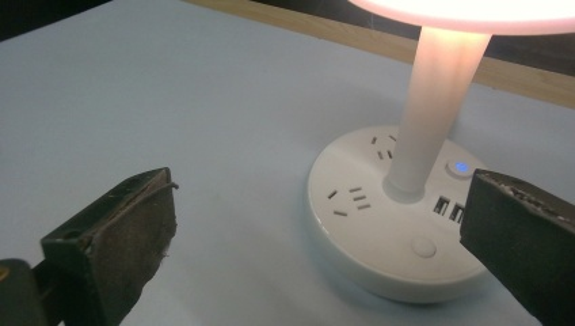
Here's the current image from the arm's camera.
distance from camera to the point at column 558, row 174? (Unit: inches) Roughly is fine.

I'd say 8 inches.

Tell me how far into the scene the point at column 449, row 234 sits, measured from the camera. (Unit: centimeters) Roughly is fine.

That's 15 centimeters.

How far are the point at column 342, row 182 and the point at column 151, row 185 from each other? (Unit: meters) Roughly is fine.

About 0.13 meters, straight-line.

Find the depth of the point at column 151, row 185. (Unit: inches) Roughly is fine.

It's 3 inches away.

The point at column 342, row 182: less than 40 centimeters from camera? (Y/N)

Y

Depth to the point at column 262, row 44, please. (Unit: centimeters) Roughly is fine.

37 centimeters from the camera.

